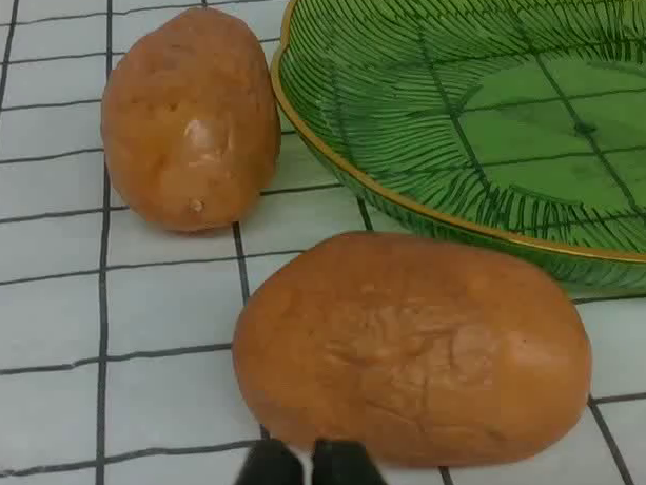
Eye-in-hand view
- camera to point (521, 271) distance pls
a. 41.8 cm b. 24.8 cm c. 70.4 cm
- b.
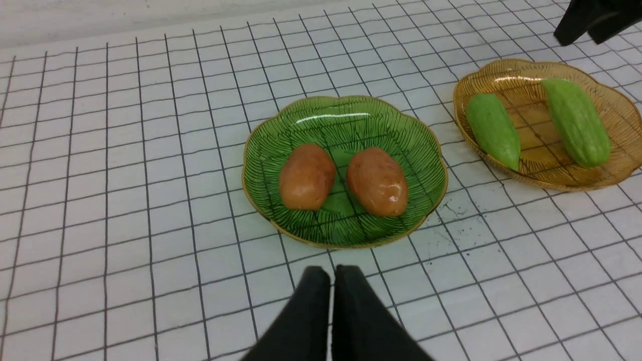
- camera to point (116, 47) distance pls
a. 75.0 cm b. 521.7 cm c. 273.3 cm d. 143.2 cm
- a.
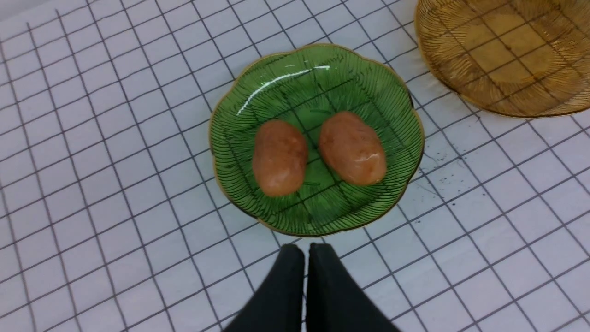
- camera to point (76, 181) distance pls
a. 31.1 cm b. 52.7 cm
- b.
